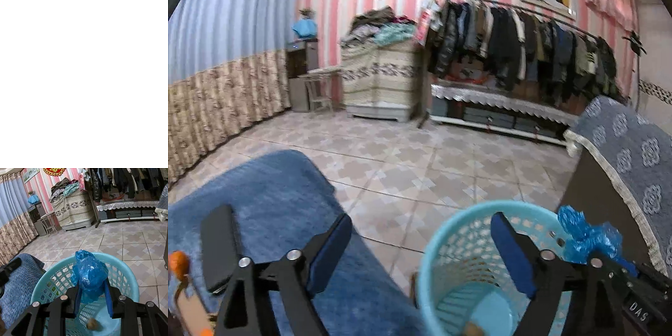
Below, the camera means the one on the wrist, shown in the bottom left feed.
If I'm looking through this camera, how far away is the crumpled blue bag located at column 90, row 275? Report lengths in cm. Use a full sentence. The crumpled blue bag located at column 90, row 275 appears at a camera distance of 10.1 cm.
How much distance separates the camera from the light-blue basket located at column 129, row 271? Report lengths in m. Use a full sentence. Looking through the camera, the light-blue basket located at column 129, row 271 is about 0.174 m away.
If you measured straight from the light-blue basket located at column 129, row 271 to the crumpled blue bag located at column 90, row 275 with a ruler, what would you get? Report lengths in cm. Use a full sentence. The straight-line distance between the light-blue basket located at column 129, row 271 and the crumpled blue bag located at column 90, row 275 is 11.3 cm.
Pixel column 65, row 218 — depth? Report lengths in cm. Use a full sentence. In this image, the depth of pixel column 65, row 218 is roughly 197.7 cm.
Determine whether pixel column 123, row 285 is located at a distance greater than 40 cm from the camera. no
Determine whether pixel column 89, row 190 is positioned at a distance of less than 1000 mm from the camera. no
